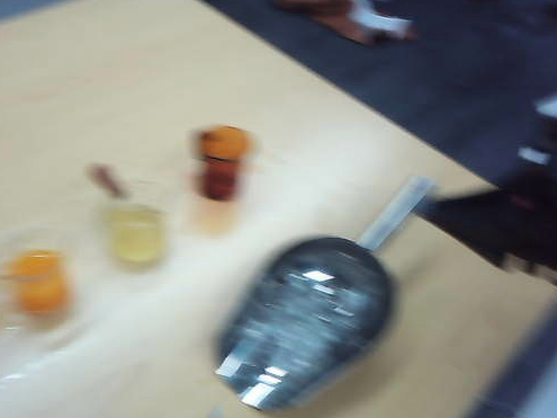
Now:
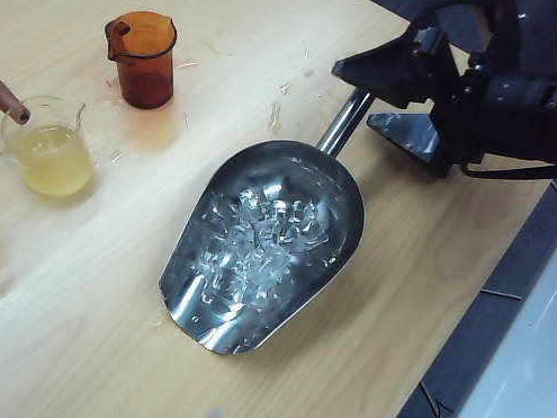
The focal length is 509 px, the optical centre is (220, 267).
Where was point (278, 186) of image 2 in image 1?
[321, 273]
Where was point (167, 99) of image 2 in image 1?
[235, 194]
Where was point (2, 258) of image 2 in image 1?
[80, 307]
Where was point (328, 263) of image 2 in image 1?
[359, 342]
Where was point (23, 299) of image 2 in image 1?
[94, 342]
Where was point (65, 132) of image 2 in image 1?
[150, 211]
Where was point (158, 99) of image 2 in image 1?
[228, 194]
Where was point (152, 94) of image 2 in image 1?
[225, 189]
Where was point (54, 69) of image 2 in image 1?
[141, 161]
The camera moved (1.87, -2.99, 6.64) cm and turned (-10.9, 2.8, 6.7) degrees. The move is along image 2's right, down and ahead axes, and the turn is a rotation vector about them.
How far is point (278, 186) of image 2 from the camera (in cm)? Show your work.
Same point in image 1: (321, 273)
Lens distortion: small
With the camera's turn undone = (321, 273) rotated by (10.9, -2.8, -6.7) degrees = (291, 165)
Disparity in y = 165 − 186 = -21 px
Pixels from centre = 165 − 267 = -102 px
Depth = (focal length × move down − pixels from centre × move ahead) ÷ disparity = (509 × (-2.99) − (-102) × 6.64) ÷ (-21) = (-1521.91 − (-677.28)) ÷ (-21) = -844.63 ÷ (-21) = 40.2 cm
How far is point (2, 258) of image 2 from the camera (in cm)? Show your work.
Same point in image 1: (80, 307)
Lens distortion: small
With the camera's turn undone = (80, 307) rotated by (10.9, -2.8, -6.7) degrees = (53, 228)
Disparity in x = 53 − 2 = 51 px
Pixels from centre = 53 − 220 = -167 px
Depth = (focal length × move right − pixels from centre × move ahead) ÷ disparity = (509 × 1.87 − (-167) × 6.64) ÷ 51 = (951.83 − (-1108.88)) ÷ 51 = 2060.71 ÷ 51 = 40.4 cm
